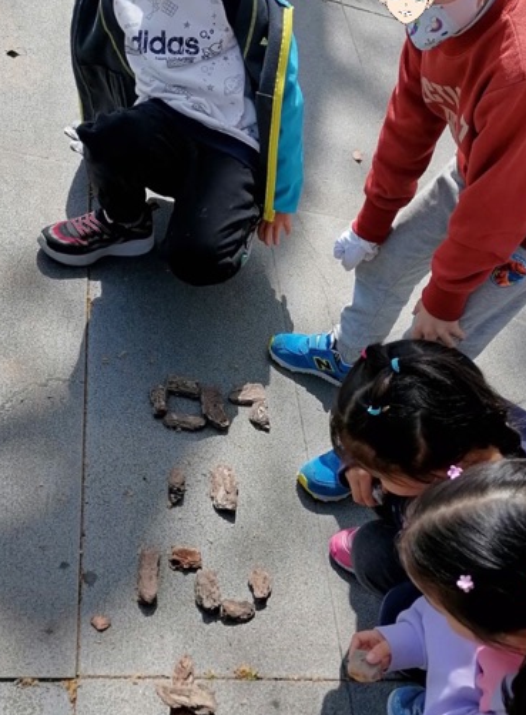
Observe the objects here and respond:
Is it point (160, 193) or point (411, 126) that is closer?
point (411, 126)

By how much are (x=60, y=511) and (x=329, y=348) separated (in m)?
0.92

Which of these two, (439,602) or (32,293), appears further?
(32,293)

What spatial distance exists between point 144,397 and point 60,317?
0.38 metres

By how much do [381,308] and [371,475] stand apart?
0.73m

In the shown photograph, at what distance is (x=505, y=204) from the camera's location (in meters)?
1.90

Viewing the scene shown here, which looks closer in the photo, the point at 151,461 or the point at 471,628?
the point at 471,628

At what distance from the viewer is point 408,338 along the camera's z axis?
212 centimetres

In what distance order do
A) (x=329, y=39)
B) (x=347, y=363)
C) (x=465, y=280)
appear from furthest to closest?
1. (x=329, y=39)
2. (x=347, y=363)
3. (x=465, y=280)

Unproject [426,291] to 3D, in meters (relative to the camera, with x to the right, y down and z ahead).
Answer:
(0.40, -0.16, 2.18)

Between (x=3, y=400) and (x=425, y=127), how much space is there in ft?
4.35

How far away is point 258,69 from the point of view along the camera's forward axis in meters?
2.69

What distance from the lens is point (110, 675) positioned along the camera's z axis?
193cm

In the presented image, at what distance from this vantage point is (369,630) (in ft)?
6.58

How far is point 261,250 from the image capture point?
3.10m

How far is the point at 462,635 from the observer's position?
1516 mm

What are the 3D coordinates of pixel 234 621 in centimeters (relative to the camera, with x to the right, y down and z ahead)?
(-7, 62, 207)

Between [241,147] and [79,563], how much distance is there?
4.42 ft

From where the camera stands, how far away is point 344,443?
1.92m

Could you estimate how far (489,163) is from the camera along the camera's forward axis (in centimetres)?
192

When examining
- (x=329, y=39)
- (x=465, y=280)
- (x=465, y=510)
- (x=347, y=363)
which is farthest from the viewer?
(x=329, y=39)

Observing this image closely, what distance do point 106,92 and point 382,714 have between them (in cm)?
210

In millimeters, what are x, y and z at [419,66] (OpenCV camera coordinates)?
(389, -718, 2219)
